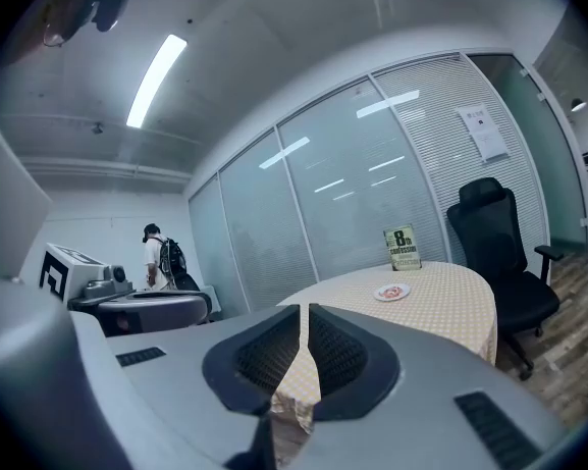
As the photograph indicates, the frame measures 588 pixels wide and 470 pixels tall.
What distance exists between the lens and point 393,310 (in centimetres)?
43.8

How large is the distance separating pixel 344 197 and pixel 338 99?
0.97m

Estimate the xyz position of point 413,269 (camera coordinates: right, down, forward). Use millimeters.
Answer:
(640, 193, 691)

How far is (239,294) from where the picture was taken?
1958 millimetres

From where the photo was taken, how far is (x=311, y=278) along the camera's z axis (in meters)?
1.41

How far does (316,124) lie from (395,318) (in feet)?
5.15

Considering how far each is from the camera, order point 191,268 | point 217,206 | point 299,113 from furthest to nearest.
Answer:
point 191,268
point 217,206
point 299,113

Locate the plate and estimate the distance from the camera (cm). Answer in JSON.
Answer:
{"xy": [392, 292], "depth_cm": 55.5}

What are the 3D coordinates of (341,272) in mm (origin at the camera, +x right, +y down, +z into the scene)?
(405, 323, 1255)

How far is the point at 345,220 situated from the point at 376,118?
0.91 metres

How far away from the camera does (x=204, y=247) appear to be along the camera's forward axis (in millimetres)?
2333

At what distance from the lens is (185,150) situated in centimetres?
219.3

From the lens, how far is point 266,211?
1614 millimetres

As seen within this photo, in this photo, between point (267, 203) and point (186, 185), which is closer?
point (267, 203)

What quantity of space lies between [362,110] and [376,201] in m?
0.82

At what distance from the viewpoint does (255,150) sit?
1.65m

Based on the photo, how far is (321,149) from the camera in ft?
4.12
